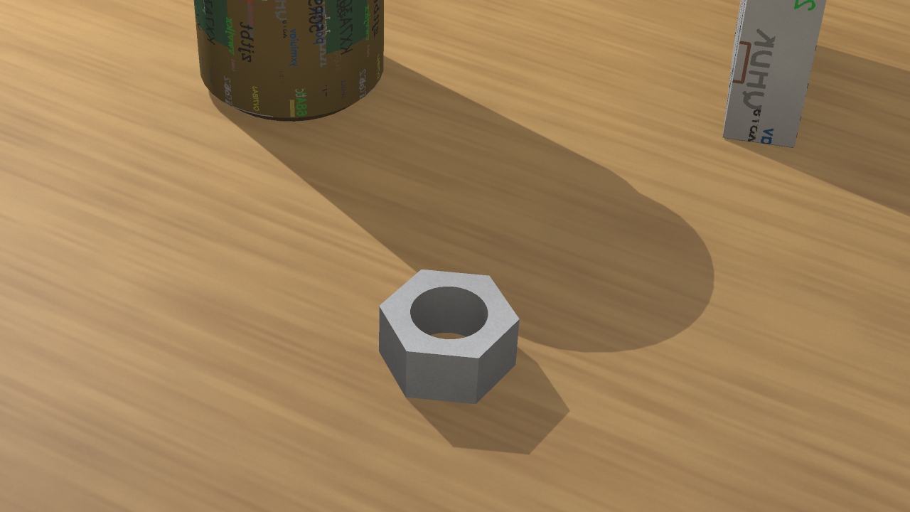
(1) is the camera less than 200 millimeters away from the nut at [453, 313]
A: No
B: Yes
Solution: A
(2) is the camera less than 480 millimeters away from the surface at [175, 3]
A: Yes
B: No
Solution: B
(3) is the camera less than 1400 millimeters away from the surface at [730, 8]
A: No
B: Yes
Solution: B
